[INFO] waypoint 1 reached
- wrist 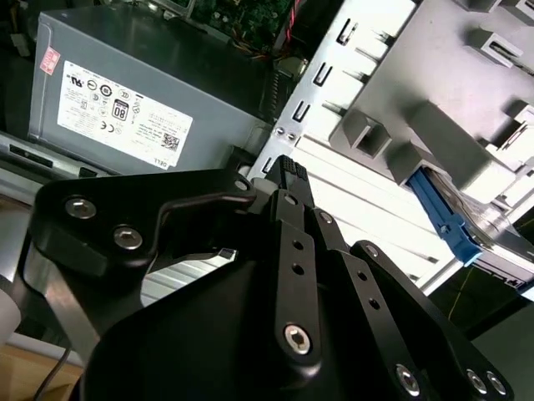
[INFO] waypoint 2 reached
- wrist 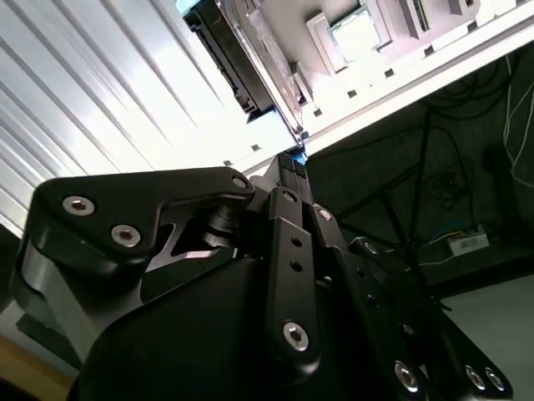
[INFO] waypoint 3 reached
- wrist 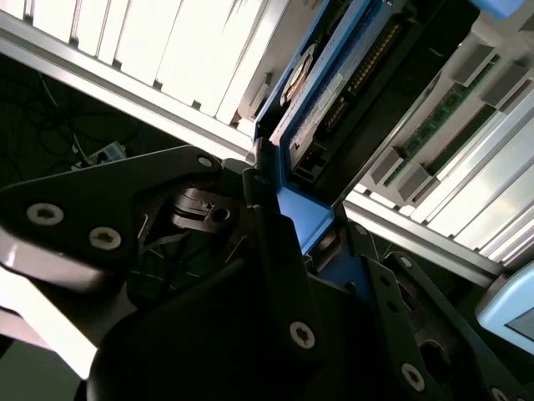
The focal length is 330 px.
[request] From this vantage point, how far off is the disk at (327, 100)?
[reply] 12.8 centimetres
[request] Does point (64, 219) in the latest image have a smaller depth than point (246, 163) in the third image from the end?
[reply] Yes
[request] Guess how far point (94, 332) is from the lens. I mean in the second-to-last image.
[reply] 6.3 centimetres
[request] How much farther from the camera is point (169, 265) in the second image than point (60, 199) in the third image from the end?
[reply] 2.2 centimetres
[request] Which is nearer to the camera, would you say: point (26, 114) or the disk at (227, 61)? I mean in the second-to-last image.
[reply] The disk at (227, 61)
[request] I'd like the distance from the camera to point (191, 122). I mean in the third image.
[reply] 32.7 centimetres
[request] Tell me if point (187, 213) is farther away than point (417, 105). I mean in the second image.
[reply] No
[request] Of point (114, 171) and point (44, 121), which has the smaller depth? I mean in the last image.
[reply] Point (114, 171)
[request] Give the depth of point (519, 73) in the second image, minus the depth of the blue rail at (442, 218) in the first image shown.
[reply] 80.7 centimetres
